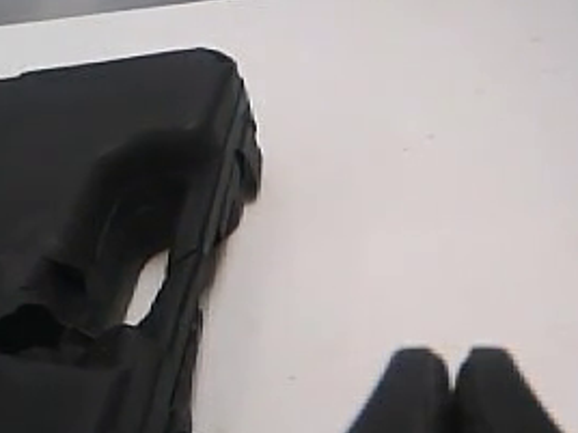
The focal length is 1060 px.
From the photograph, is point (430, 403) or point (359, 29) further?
point (359, 29)

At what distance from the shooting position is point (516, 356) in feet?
1.272

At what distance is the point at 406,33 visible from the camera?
636 mm

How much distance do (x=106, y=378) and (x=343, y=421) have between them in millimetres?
89

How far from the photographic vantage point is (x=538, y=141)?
506mm

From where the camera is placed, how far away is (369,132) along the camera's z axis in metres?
0.547

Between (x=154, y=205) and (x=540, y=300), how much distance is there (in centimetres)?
17.0

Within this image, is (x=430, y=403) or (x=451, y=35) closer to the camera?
(x=430, y=403)

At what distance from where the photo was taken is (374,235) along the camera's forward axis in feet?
1.539

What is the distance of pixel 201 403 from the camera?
0.405 meters

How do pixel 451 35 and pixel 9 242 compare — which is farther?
pixel 451 35

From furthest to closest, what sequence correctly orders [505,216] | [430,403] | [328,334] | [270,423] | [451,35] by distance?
[451,35], [505,216], [328,334], [270,423], [430,403]

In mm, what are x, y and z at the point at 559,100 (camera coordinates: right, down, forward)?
(139, -60, 535)

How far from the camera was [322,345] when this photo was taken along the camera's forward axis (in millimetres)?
416

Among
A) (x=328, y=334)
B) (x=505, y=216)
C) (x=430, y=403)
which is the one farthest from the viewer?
(x=505, y=216)

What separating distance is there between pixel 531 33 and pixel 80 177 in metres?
0.290

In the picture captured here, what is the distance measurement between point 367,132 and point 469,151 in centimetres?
6.0

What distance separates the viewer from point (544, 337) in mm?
393

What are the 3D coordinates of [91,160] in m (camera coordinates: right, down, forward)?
(-0.080, -0.023, 0.451)

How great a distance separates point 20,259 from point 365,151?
0.194 m

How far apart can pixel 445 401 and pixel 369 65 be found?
520 millimetres

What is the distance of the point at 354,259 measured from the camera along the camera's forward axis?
1.505 ft

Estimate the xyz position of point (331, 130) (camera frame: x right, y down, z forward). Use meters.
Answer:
(0.022, -0.045, 0.557)
